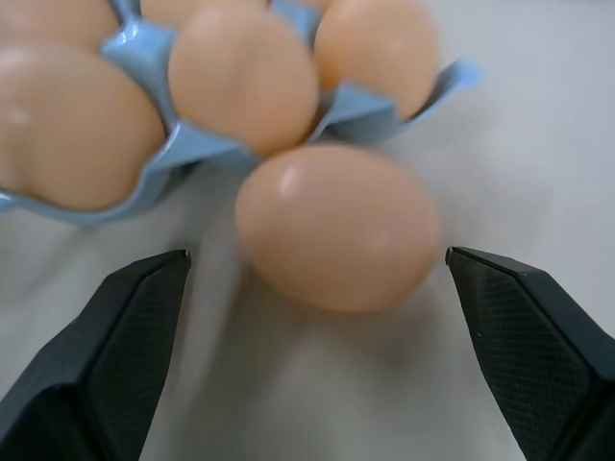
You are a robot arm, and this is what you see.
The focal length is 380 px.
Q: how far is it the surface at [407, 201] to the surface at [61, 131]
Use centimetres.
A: Approximately 7.5 cm
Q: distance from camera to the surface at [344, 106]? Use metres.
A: Approximately 0.101 m
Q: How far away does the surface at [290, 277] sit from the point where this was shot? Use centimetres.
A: Approximately 8.1 cm
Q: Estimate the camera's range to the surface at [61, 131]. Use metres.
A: Approximately 0.080 m
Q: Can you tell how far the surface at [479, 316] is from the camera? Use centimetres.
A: Approximately 8.5 cm
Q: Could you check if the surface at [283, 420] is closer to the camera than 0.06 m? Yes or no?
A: No
